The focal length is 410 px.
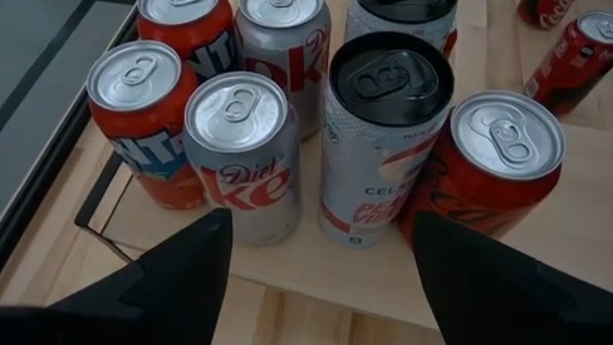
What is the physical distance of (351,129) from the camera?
17.5 centimetres

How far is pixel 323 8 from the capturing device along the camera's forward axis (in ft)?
0.82

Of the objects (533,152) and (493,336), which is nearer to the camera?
(493,336)

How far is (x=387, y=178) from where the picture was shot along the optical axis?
20.0cm

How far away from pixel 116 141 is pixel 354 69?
140 mm

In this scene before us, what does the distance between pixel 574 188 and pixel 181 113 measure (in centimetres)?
30.1

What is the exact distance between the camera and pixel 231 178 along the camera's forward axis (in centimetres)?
20.3

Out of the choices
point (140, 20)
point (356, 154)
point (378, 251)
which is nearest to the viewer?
point (356, 154)

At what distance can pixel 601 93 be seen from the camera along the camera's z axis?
21.79 inches

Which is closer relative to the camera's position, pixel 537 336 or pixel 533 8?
pixel 537 336

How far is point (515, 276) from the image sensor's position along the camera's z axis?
70 mm

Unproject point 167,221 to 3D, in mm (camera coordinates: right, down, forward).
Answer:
(-106, 37, 307)

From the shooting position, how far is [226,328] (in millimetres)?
406

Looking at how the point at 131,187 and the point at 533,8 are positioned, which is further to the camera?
the point at 533,8

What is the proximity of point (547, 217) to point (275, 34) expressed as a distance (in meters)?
0.24

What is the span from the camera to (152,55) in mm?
231

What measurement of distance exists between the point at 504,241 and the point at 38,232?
47.8 cm

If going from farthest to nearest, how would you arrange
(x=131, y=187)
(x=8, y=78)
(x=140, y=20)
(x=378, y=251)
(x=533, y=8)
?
(x=8, y=78)
(x=533, y=8)
(x=131, y=187)
(x=378, y=251)
(x=140, y=20)

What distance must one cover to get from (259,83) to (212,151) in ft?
0.16

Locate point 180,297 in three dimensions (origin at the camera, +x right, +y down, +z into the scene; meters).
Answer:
(-0.021, 0.021, 0.069)

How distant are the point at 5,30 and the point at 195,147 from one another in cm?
219.5

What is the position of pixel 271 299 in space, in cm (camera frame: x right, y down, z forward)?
(-3.6, 13.0, 42.0)

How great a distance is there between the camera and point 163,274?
68 millimetres
